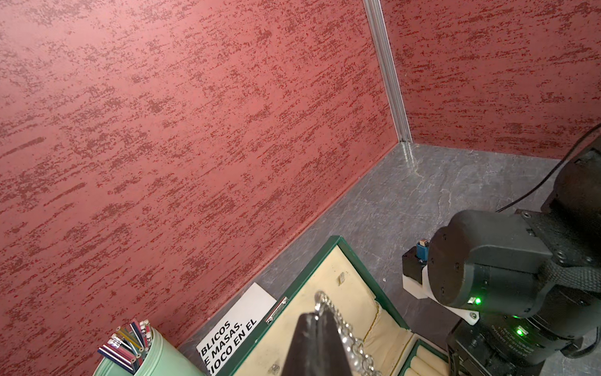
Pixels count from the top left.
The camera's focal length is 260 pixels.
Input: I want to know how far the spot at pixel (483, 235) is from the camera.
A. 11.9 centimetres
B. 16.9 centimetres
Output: B
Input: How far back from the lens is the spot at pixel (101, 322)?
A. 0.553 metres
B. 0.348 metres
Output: A
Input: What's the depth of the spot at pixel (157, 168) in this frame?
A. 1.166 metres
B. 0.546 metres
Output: B
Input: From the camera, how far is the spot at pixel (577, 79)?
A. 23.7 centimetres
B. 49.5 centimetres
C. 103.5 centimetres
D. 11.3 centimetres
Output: B
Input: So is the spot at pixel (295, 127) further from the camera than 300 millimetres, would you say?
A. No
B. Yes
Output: B
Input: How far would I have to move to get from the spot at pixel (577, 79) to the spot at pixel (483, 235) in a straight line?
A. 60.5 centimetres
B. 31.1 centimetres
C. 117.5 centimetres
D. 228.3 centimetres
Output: A
